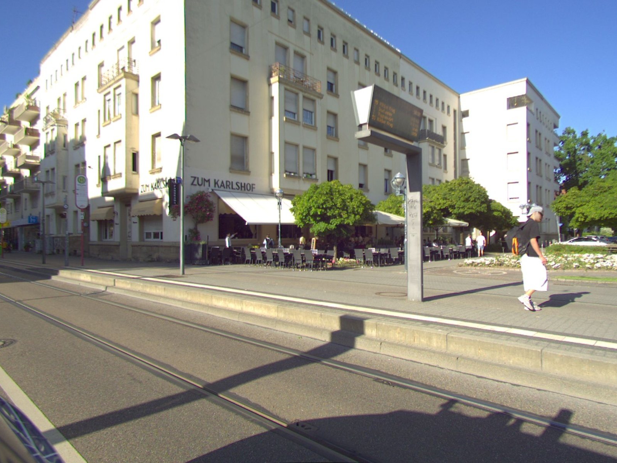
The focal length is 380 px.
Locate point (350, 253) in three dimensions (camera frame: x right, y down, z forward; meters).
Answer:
(2.49, 1.25, 22.60)

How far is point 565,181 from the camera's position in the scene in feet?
209

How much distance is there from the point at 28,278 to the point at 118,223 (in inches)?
405

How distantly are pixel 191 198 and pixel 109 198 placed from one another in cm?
955

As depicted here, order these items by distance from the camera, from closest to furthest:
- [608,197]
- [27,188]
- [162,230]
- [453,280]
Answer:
[453,280]
[162,230]
[608,197]
[27,188]

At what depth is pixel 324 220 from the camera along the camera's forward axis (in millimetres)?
19466

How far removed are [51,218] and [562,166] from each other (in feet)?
242

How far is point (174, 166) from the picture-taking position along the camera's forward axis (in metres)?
21.0

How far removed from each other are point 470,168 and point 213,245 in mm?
35947

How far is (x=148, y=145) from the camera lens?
23.1m

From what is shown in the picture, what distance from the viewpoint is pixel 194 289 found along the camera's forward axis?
345 inches

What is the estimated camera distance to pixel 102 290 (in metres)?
11.3

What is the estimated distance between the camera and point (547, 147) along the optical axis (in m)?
49.2

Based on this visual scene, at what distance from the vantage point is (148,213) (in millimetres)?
21886

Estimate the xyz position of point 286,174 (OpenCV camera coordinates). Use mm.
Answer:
(-1385, -3505, 24375)

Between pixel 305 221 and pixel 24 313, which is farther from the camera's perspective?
pixel 305 221

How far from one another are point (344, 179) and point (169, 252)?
14.5 meters

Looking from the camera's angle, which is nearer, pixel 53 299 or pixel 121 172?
pixel 53 299

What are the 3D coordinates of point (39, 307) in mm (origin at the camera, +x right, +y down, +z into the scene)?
(-6008, 1650, 8887)

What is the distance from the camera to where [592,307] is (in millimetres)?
6468

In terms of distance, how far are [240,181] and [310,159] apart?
5.67 meters

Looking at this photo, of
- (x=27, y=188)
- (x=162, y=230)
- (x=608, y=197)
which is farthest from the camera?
(x=27, y=188)

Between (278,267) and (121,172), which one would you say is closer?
(278,267)
